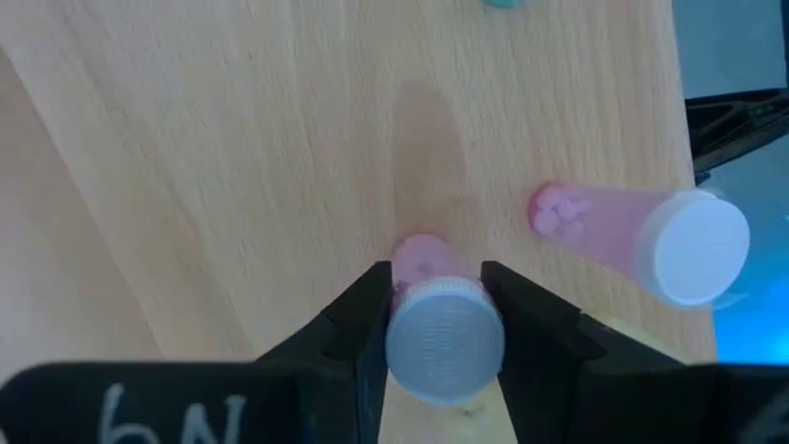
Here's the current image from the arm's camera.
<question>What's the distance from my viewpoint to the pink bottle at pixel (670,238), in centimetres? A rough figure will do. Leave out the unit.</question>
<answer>9</answer>
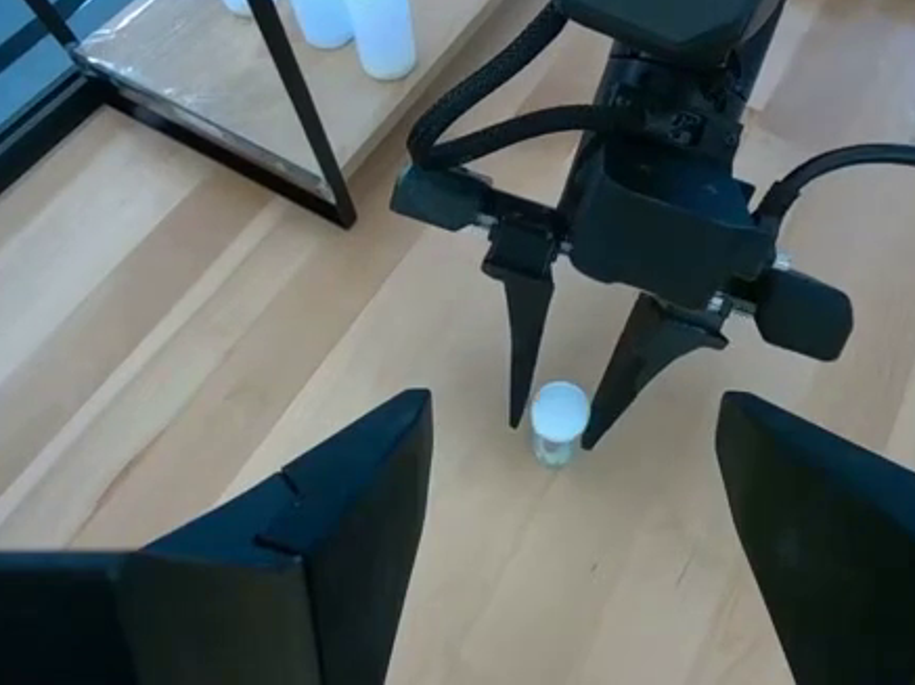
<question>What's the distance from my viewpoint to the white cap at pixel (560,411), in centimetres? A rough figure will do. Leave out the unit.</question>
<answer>30</answer>
